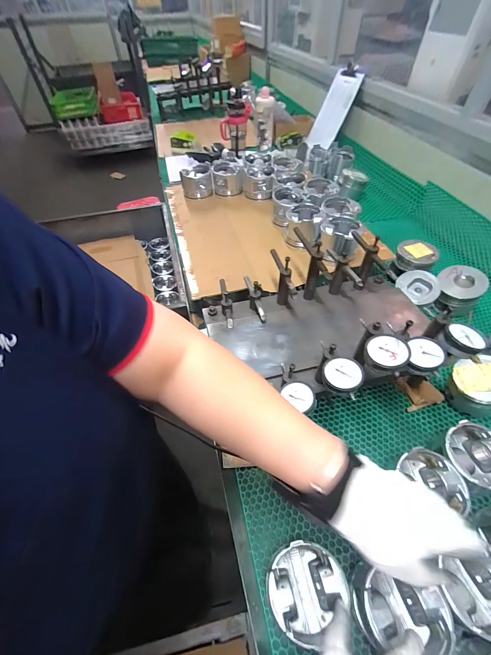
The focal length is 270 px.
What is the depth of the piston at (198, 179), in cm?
92.8
